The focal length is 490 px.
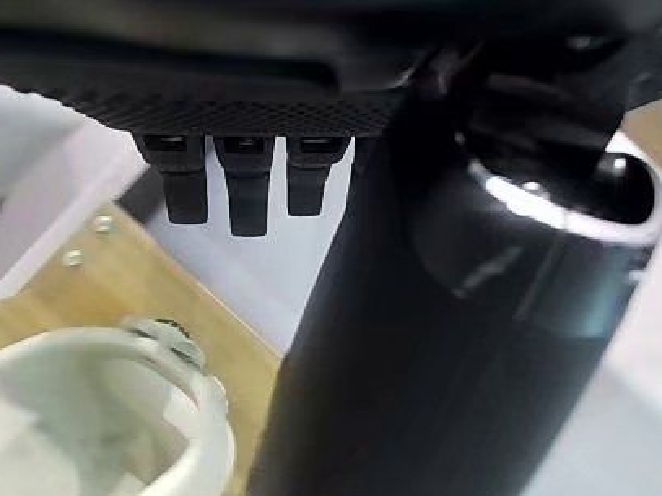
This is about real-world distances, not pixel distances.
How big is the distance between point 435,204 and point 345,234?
0.045 feet

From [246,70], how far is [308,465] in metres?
0.05

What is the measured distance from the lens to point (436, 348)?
0.183 ft

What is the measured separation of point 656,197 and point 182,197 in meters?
0.12

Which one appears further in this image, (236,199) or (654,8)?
(236,199)

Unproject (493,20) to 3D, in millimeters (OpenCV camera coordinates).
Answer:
(17, -25, 54)

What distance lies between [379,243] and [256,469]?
0.05 meters

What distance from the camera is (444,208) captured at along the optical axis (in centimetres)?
5.1

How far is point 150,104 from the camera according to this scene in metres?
0.07

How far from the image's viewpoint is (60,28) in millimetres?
51

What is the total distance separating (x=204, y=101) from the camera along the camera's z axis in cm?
7.1

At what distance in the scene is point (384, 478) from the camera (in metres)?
0.07

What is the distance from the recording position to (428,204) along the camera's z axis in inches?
2.05

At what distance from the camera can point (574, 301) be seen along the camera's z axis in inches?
2.00

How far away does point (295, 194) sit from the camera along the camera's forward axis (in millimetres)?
160

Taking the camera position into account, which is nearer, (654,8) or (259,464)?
(654,8)

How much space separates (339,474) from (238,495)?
20.9 cm

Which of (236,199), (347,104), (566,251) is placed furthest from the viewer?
(236,199)

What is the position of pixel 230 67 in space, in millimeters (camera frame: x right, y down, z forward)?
(-12, -22, 58)

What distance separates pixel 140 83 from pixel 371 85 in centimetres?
3.1

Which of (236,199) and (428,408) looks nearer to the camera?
(428,408)

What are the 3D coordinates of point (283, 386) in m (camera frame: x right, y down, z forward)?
(-0.007, 0.021, 0.075)

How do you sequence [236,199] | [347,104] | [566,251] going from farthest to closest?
[236,199] > [347,104] > [566,251]
